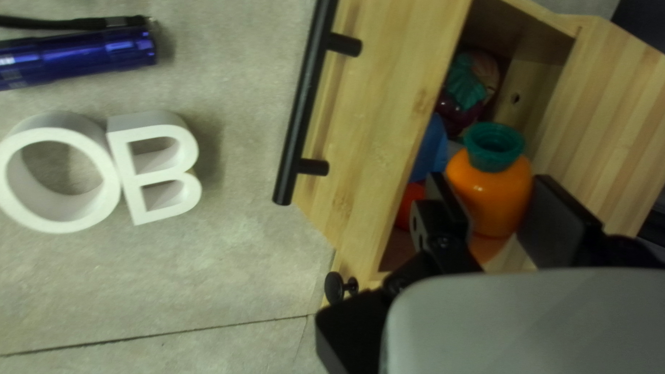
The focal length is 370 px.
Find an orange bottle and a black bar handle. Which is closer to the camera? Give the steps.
Orange bottle: pixel (488, 170), depth ≈ 14.3 cm
Black bar handle: pixel (324, 41), depth ≈ 20.6 cm
Compare the depths: 14.3 < 20.6
Closer to the camera: orange bottle
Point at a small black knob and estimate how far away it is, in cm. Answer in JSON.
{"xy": [336, 287], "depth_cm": 33.4}
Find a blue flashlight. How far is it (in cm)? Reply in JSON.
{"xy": [40, 60], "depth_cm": 20.2}
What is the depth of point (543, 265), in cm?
14.0
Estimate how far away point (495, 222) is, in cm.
14.7
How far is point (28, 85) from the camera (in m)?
0.208
